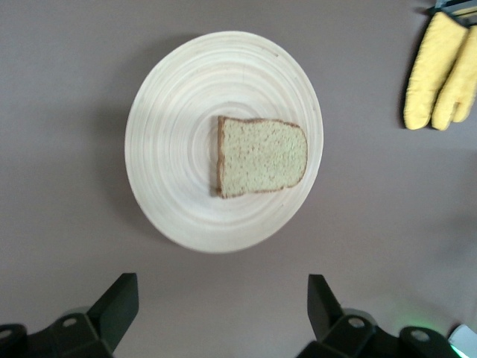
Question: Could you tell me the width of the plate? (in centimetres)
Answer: That'd be about 30.0 cm.

